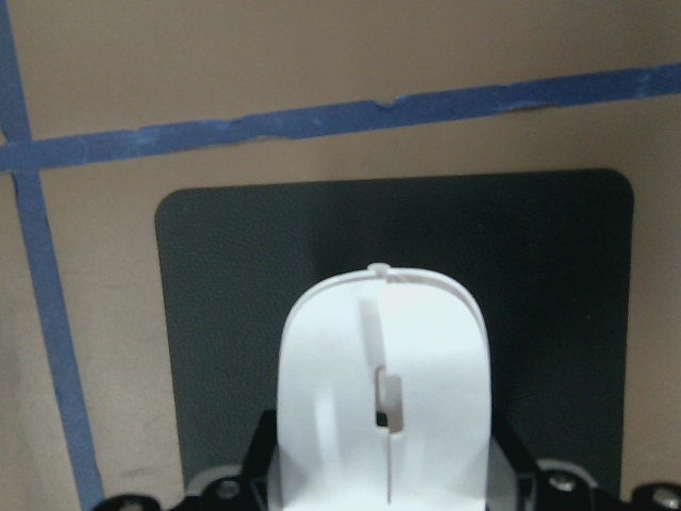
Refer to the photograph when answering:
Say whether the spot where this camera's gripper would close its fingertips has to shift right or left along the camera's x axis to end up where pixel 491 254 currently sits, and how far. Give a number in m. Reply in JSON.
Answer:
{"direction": "right", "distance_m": 0.041}

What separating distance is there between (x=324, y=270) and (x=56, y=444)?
0.396 feet

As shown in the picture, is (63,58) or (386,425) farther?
(63,58)

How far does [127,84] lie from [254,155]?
0.049 metres

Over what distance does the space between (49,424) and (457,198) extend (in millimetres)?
172

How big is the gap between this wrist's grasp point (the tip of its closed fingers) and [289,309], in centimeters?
5.2

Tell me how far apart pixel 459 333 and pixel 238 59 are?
4.54 inches

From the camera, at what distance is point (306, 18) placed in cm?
16.6

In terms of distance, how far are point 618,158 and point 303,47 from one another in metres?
0.115

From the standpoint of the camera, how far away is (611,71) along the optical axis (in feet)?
0.552

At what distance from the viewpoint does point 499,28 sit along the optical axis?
0.167 m

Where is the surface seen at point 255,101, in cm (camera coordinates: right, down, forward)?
(-3.0, -5.3, 17.0)

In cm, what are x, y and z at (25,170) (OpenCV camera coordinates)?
(-11.1, -3.0, 17.3)

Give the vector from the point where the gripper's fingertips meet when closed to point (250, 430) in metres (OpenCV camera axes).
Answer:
(-0.046, 0.007, 0.024)

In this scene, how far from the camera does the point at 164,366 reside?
0.182 m

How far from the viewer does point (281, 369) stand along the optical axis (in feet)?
0.447

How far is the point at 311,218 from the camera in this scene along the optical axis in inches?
6.87

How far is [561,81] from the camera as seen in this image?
0.553ft

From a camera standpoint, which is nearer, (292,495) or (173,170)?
(292,495)

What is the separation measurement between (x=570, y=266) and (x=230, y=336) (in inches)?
4.91

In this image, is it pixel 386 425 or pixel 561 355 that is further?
pixel 561 355

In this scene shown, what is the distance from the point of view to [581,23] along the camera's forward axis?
0.546 ft

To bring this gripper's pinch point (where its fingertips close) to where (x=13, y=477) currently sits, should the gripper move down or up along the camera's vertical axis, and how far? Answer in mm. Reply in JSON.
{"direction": "down", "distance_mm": 27}

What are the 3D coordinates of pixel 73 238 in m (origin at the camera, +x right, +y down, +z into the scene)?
(-0.096, -0.006, 0.176)

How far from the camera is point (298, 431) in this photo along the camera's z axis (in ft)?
0.446
